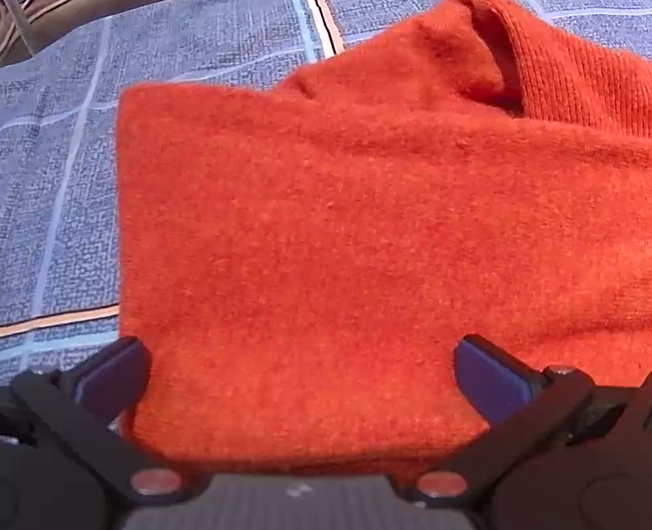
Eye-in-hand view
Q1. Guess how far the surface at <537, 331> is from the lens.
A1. 13.7 centimetres

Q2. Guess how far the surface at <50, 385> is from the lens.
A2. 7.9 centimetres

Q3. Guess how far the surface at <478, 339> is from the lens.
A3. 12.7 centimetres

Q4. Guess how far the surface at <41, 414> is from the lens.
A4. 6.9 centimetres

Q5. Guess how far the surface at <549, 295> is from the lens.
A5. 14.0 centimetres

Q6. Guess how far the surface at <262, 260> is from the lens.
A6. 15.2 centimetres

